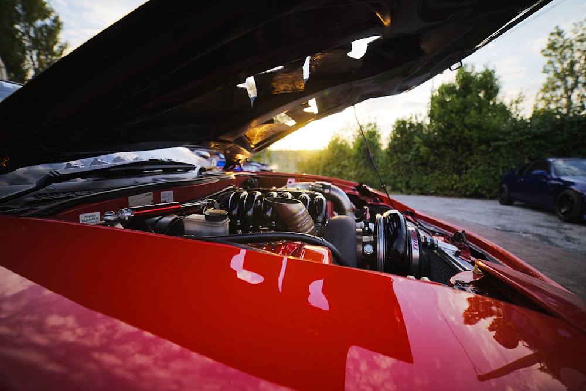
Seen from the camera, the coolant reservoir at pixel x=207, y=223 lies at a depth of 31.1 in.
